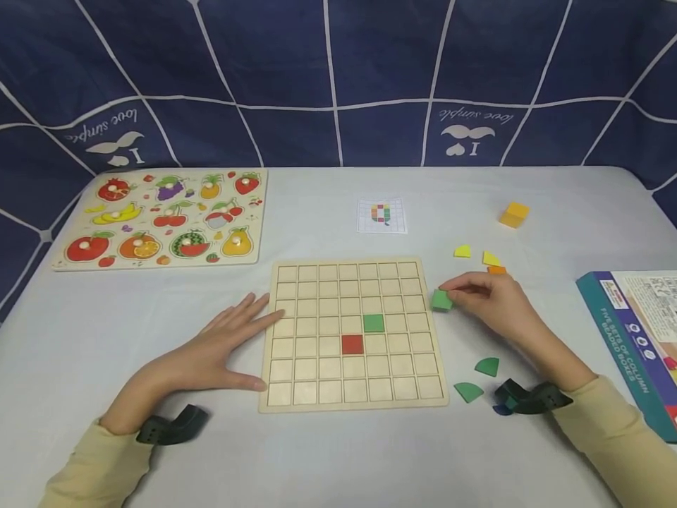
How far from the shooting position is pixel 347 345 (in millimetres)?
414

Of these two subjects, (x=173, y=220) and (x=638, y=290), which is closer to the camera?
(x=638, y=290)

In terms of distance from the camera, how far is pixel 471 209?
54.6cm

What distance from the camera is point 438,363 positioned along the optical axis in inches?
15.69

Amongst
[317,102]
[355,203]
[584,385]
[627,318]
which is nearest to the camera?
[584,385]

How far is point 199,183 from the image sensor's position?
1.926 feet

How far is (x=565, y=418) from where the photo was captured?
319 millimetres

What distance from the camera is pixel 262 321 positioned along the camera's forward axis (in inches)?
16.56

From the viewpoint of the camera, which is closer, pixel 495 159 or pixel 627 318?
pixel 627 318

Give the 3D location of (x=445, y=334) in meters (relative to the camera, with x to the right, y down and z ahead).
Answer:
(0.139, 0.116, 0.418)

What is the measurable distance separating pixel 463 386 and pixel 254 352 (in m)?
0.260

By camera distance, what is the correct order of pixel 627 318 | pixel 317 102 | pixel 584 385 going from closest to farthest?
pixel 584 385 < pixel 627 318 < pixel 317 102

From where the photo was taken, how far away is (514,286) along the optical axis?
0.368 m

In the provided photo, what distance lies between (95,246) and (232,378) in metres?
0.334

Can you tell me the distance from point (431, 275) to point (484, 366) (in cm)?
14.8

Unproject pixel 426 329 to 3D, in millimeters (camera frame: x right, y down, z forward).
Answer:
(116, 110, 425)

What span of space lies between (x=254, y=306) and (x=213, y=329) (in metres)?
0.058

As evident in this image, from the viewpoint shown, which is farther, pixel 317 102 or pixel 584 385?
pixel 317 102

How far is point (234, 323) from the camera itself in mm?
414

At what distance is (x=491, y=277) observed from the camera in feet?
1.251

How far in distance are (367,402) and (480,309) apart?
176mm

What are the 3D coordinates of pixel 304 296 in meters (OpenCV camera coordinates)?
(-0.047, 0.066, 0.456)

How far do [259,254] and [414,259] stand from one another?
0.776ft
